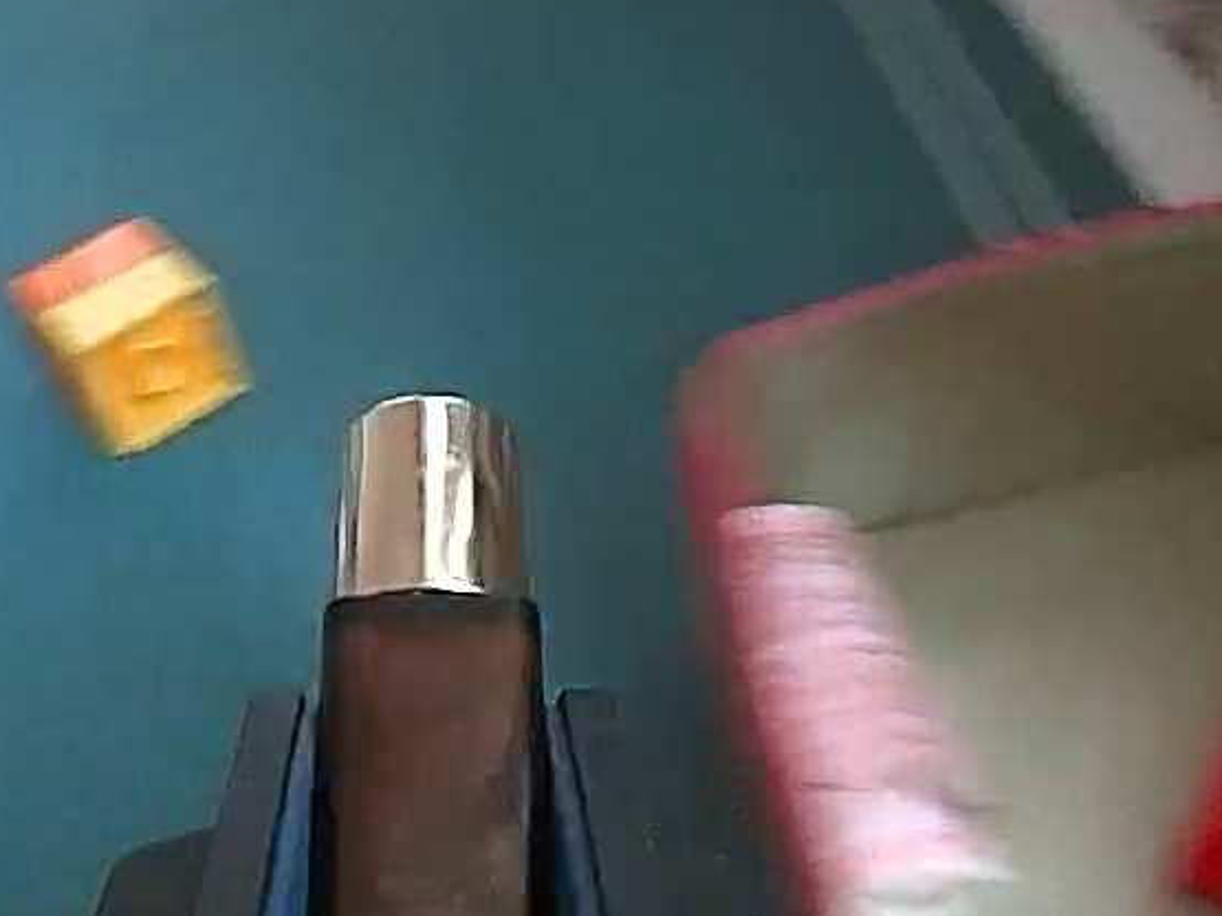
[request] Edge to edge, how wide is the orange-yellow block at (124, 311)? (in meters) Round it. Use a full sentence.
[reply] A gripper closing on the orange-yellow block at (124, 311) needs an opening of about 0.04 meters.
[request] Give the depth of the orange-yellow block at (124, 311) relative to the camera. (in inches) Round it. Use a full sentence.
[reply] The orange-yellow block at (124, 311) has a depth from the camera of 11 inches.
